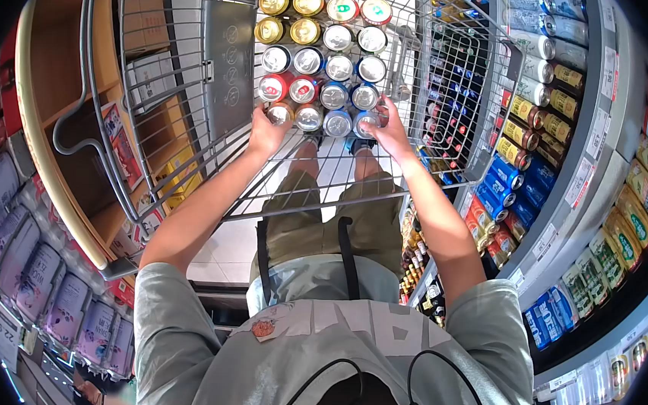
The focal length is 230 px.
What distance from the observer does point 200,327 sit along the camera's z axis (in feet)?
0.664

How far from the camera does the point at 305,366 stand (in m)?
0.161

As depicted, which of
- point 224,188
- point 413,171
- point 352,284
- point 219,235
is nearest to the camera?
point 224,188

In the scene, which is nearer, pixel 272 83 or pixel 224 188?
pixel 224 188

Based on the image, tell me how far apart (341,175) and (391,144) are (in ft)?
1.983

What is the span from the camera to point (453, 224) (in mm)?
341

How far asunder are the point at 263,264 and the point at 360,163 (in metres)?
0.618

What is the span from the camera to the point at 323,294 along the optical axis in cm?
46.8

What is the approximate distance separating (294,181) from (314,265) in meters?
0.315

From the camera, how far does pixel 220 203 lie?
32.4 centimetres

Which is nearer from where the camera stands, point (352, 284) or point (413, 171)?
point (413, 171)

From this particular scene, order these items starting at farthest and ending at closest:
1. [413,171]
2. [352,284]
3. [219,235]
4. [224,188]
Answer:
[219,235] → [352,284] → [413,171] → [224,188]

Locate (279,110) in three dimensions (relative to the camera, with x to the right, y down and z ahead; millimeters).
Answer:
(-106, -219, 518)

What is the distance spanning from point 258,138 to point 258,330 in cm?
31.4

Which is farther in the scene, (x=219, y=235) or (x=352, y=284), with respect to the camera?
(x=219, y=235)

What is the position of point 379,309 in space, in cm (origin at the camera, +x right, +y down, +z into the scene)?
(7.3, 13.8, 27.4)

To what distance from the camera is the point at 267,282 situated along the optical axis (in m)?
0.498

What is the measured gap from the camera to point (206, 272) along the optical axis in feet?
6.214

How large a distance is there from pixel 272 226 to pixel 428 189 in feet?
1.314

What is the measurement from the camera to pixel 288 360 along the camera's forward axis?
0.170m

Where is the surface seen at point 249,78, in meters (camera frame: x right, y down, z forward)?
(-0.153, -0.256, 0.413)

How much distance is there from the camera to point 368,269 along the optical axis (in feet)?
1.693

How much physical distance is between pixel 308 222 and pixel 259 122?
300 millimetres
